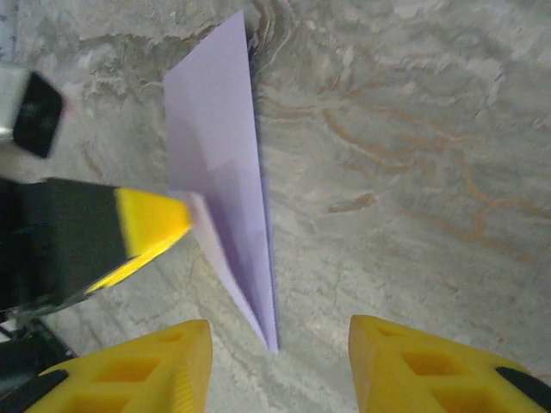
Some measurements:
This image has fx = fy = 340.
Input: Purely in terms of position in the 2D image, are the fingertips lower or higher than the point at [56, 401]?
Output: higher
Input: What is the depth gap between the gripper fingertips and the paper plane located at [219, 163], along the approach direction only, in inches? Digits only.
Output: 5.5
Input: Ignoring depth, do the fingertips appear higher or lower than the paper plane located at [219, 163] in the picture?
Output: lower
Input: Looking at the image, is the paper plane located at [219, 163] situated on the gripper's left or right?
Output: left
